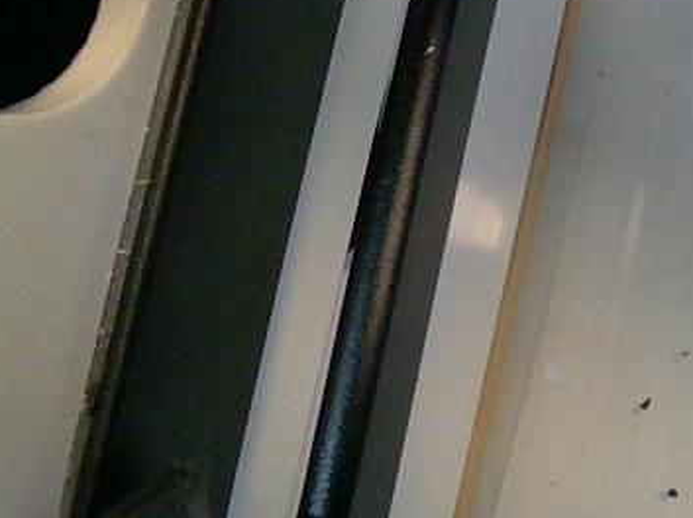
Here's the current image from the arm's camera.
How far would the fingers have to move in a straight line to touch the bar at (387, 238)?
About 3.7 centimetres straight-line.

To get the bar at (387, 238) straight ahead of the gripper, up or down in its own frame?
It's up in the gripper's frame.

